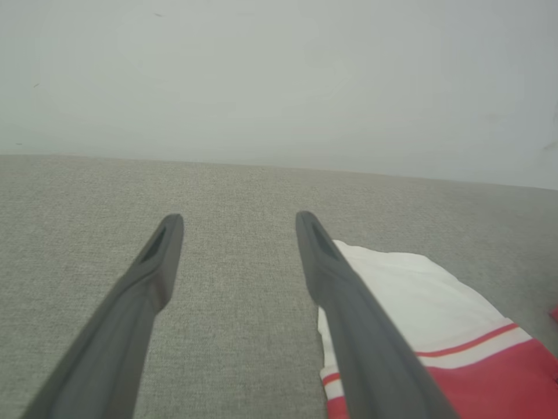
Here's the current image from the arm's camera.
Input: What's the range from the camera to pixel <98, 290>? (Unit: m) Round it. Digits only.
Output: 0.19
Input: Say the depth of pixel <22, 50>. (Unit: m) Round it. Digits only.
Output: 0.38
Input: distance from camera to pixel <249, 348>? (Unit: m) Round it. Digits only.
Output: 0.18
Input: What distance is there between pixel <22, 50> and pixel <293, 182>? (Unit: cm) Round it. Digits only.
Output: 47
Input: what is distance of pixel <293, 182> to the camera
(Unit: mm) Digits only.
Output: 363
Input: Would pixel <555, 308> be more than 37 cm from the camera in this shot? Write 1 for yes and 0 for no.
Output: 0
